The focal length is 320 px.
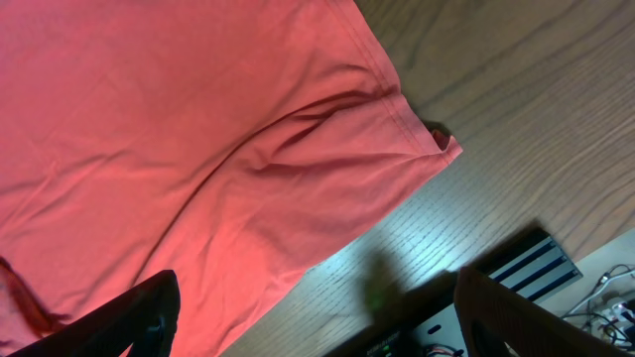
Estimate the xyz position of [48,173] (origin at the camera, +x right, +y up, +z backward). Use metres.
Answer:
(-0.290, 0.004, -0.347)

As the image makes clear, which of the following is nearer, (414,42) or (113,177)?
(414,42)

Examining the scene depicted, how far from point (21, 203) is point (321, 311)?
362mm

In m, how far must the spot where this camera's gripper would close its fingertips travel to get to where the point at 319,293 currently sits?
0.285

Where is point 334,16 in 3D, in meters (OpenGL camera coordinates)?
(0.018, 0.143, -0.285)

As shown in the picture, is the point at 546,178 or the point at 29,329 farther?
the point at 29,329

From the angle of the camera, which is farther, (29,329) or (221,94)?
(29,329)

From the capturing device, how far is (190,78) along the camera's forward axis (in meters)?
0.310

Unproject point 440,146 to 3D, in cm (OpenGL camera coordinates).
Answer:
(12.1, 3.0, -30.9)

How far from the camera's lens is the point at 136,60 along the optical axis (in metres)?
0.309

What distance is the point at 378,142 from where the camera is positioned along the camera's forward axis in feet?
1.020

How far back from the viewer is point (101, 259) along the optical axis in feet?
1.221

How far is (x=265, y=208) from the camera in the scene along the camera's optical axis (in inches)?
13.41

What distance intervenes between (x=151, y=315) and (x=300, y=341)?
1.126 ft

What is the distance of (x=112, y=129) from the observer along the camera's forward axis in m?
0.329

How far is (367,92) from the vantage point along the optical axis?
11.84 inches

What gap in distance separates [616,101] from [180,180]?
0.424 meters

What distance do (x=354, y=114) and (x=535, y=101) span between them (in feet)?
0.544

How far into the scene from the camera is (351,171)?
0.321 metres

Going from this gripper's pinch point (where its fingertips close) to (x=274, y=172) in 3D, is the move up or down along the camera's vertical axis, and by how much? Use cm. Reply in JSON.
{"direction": "up", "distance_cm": 4.0}

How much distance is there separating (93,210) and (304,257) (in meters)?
0.240

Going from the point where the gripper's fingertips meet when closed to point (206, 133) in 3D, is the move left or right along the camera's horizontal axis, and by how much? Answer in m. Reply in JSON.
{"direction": "left", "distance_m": 0.108}

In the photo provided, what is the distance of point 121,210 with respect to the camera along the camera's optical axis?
0.353 metres

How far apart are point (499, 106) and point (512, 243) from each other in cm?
14.3

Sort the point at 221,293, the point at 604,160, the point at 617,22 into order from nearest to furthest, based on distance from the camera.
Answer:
the point at 617,22 → the point at 604,160 → the point at 221,293

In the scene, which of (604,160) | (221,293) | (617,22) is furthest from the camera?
(221,293)

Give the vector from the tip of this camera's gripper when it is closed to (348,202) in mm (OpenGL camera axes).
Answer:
(35, 9, -236)
